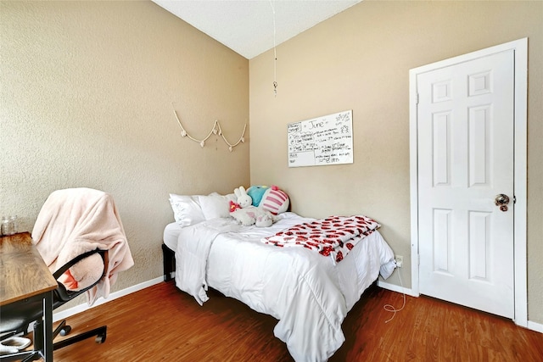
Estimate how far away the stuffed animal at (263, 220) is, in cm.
221.1
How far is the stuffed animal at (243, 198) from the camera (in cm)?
263.3
